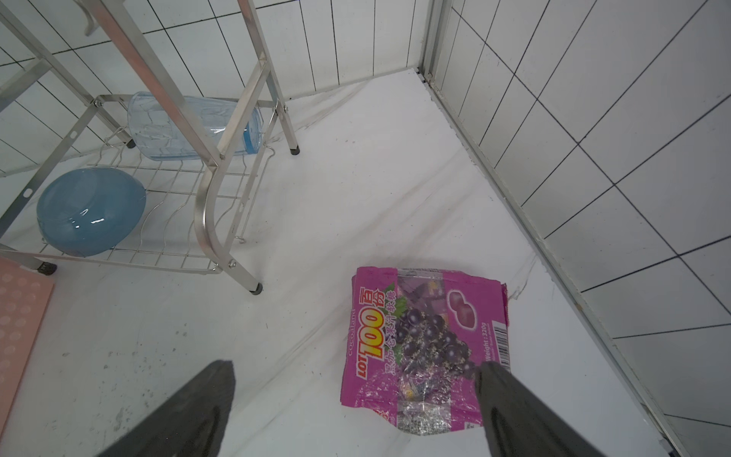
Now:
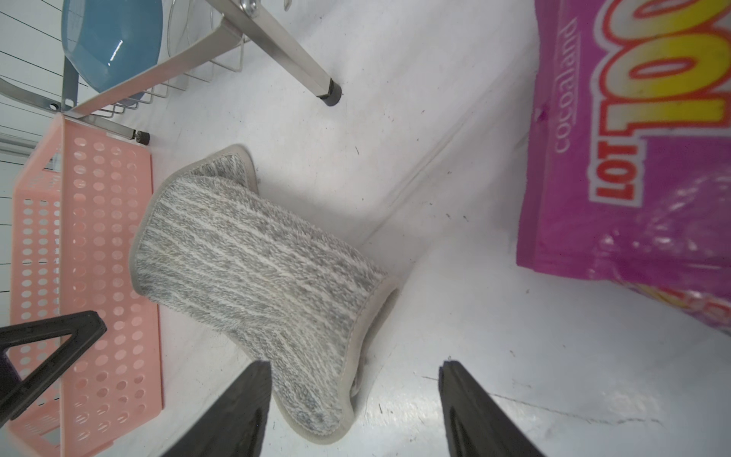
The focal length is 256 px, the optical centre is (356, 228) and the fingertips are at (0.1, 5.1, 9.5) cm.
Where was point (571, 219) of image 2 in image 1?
[352, 381]
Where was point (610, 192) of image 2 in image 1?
[360, 373]
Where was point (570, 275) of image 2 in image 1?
[351, 405]
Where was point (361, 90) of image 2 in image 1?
[274, 291]
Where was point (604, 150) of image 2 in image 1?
[359, 358]
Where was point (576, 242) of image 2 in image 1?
[352, 392]
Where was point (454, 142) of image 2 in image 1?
[318, 332]
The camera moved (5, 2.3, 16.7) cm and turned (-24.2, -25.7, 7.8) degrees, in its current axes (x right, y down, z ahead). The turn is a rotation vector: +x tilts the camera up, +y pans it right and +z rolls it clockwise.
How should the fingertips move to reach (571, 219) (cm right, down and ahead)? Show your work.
Match in image 1: (352, 381)
Lens distortion: small
Corrected for the turn = (352, 381) rotated by (24.2, 25.7, -7.8) degrees = (481, 257)
Disparity in x = 481 - 571 = -90 px
Pixels from centre = 481 - 356 = 125 px
Depth = (focal length × move right - pixels from centre × move ahead) / disparity = (256 × 5 - 125 × 16.7) / (-90) = (1280 - 2087.5) / (-90) = -807.5 / (-90) = 9.0 cm
Right of the camera = (x - centre x) × depth / focal length = (571 - 356) × 9.0 / 256 = 7.6 cm
Down from the camera = (y - centre y) × depth / focal length = (219 - 228) × 9.0 / 256 = -0.3 cm
From the fingertips = (right, down, depth) - fingertips = (7.6, -0.3, 9.0) - (0.1, 5.1, 9.5) = (7.5, -5.4, -0.5) cm
Would closing now pinch that exact spot? no
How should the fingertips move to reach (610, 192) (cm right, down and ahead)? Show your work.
Match in image 1: (360, 373)
Lens distortion: small
Corrected for the turn = (360, 373) rotated by (24.2, 25.7, -7.8) degrees = (489, 250)
Disparity in x = 489 - 610 = -121 px
Pixels from centre = 489 - 356 = 133 px
Depth = (focal length × move right - pixels from centre × move ahead) / disparity = (256 × 5 - 133 × 16.7) / (-121) = (1280 - 2221.1) / (-121) = -941.1 / (-121) = 7.8 cm
Right of the camera = (x - centre x) × depth / focal length = (610 - 356) × 7.8 / 256 = 7.7 cm
Down from the camera = (y - centre y) × depth / focal length = (192 - 228) × 7.8 / 256 = -1.1 cm
From the fingertips = (right, down, depth) - fingertips = (7.7, -1.1, 7.8) - (0.1, 5.1, 9.5) = (7.6, -6.2, -1.7) cm
Would closing now pinch that exact spot? no
